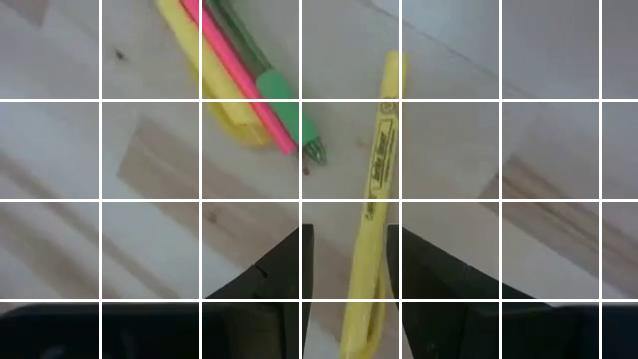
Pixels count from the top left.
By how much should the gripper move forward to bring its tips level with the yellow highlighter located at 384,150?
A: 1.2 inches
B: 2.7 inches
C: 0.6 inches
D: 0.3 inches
A: 1.2 inches
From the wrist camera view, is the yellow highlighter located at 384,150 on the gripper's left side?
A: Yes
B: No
B: No
